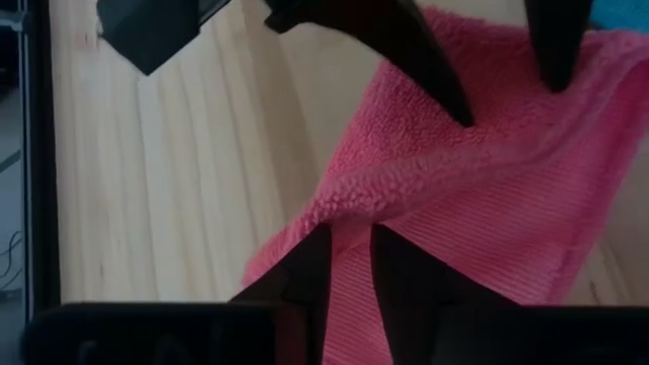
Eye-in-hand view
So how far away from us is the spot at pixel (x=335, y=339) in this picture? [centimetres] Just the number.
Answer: 12.7
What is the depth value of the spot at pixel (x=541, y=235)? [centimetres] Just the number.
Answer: 11.5
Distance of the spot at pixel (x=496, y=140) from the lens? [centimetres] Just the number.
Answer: 11.6
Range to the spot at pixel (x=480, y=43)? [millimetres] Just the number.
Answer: 121
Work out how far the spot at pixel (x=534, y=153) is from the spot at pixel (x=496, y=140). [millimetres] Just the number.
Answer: 13
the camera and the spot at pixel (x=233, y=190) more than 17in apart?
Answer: No.
